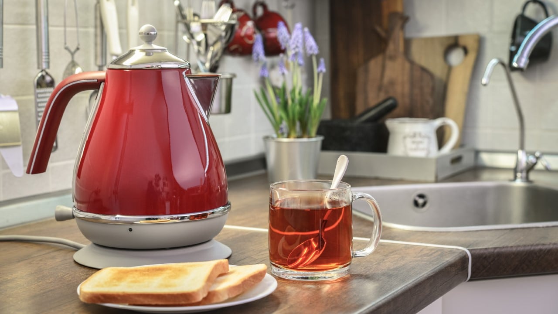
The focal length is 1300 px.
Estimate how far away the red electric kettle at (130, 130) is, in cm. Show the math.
Edges: (144, 25), (144, 249)
Actual size ≈ 22.0 cm
Size in the image = 249 − 25 = 224 px
Distance = focal length × actual size / size in the image = 1300 × 22.0 / 224 = 127.7 cm
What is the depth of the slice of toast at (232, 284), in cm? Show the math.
Edges: (197, 303), (267, 268)
Actual size ≈ 7.1 cm
Size in the image = √((267 − 197)² + (303 − 268)²) = 78 px
Distance = focal length × actual size / size in the image = 1300 × 7.1 / 78 = 118.3 cm
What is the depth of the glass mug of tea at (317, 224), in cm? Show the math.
Edges: (268, 230), (381, 230)
Actual size ≈ 10.8 cm
Size in the image = 381 − 268 = 113 px
Distance = focal length × actual size / size in the image = 1300 × 10.8 / 113 = 124.2 cm
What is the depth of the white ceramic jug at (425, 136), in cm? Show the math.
Edges: (388, 137), (459, 136)
Actual size ≈ 11.0 cm
Size in the image = √((459 − 388)² + (137 − 136)²) = 71 px
Distance = focal length × actual size / size in the image = 1300 × 11.0 / 71 = 201.4 cm
